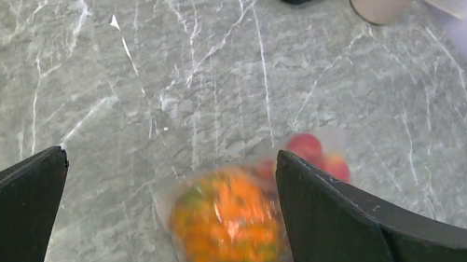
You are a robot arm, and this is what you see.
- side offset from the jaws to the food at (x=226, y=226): right: 1.6 inches
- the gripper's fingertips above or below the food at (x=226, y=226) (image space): above
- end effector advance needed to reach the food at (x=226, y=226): 1.6 inches
